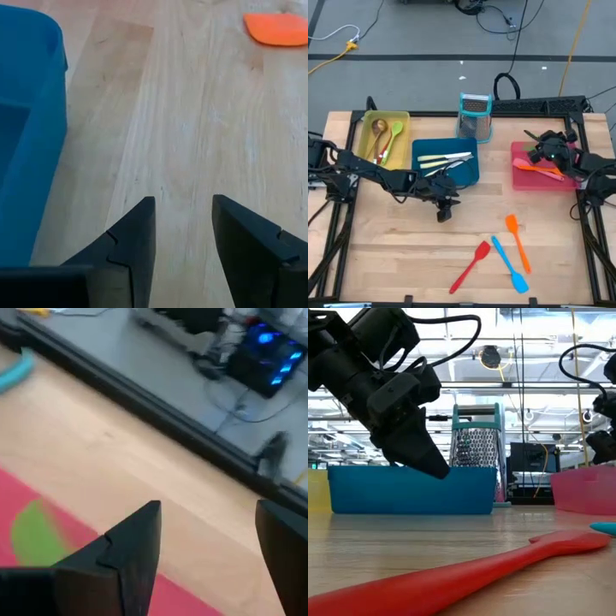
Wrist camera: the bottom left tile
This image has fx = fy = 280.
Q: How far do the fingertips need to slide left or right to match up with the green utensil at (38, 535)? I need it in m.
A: 0.103 meters to the left
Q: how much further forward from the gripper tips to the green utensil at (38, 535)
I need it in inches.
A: 2.1 inches
